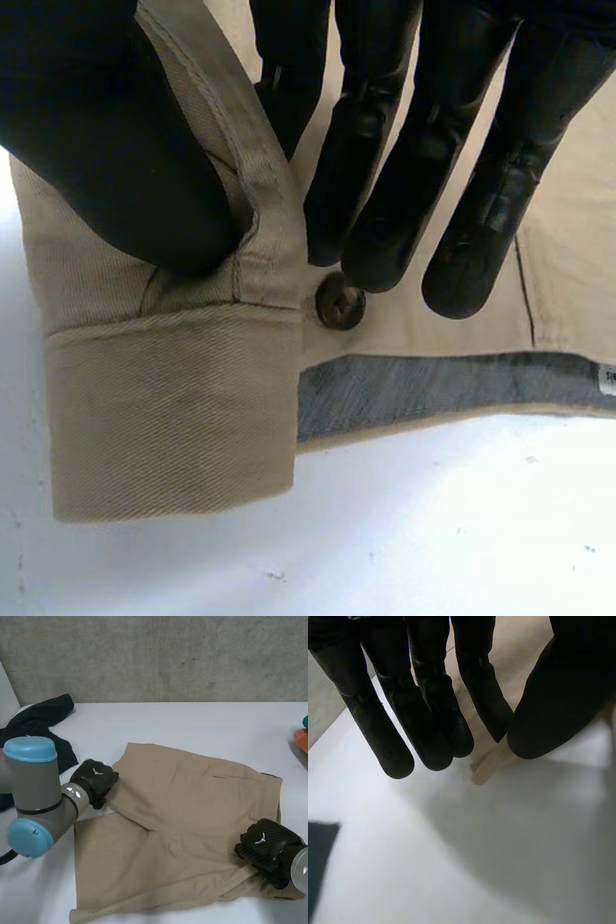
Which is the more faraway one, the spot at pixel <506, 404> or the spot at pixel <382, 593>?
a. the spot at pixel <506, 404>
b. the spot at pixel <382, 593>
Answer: a
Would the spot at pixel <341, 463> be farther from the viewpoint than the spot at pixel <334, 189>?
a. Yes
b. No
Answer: a
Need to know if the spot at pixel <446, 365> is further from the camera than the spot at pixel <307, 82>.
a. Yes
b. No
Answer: a
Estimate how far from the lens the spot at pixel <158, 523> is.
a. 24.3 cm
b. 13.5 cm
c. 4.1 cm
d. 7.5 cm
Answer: b
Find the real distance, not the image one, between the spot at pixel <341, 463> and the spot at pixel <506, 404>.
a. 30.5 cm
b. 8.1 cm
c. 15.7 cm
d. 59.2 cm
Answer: b
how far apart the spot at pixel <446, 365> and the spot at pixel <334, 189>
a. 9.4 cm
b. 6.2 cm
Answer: a
